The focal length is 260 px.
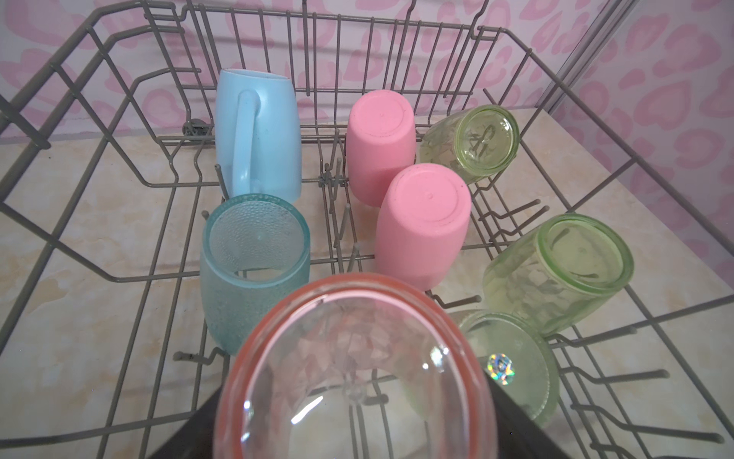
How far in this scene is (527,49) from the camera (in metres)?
0.307

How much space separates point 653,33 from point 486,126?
49.9 centimetres

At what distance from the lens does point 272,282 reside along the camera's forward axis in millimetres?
134

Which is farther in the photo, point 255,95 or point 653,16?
point 653,16

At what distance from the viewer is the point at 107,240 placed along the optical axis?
0.285 meters

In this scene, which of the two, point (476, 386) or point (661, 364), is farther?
point (661, 364)

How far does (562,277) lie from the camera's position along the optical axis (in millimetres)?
185

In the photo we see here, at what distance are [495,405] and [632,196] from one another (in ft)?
1.995

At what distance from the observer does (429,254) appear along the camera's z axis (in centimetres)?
18.7

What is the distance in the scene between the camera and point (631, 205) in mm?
444

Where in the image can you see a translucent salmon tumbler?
[358, 378]

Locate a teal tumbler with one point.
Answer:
(254, 262)

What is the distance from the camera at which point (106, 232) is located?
0.289 metres

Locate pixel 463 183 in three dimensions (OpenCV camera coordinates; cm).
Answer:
(7.7, -3.1, 18.5)

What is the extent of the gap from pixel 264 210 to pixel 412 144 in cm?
15.3

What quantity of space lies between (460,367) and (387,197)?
13.8cm

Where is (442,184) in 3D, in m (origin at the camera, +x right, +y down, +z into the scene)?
(0.062, -0.031, 0.186)

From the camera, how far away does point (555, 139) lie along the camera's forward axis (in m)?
0.527
